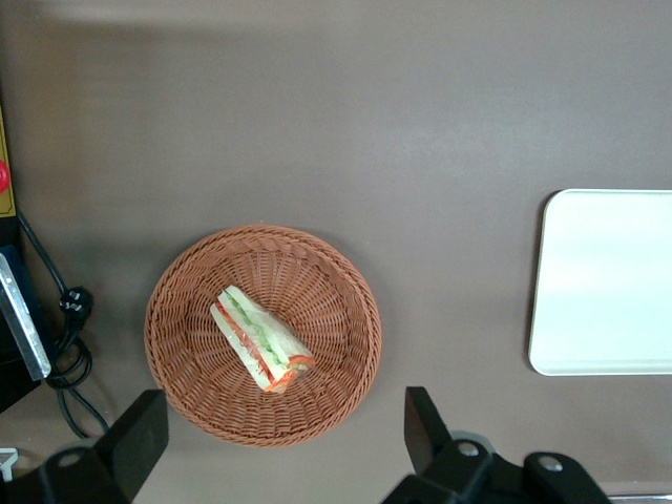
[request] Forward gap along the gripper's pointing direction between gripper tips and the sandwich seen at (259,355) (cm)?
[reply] 27.9cm or so.
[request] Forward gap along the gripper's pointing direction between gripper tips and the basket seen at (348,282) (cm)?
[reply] 33.6cm or so.
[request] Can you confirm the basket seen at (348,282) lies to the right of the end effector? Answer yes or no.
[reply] Yes
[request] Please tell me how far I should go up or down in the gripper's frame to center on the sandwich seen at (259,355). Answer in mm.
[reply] Shift 105mm down.
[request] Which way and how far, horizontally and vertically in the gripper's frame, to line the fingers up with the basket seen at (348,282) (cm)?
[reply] You'd move 2.5cm to the right and 3.5cm down.
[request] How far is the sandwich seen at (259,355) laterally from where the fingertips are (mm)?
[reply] I'd say 75mm to the left.
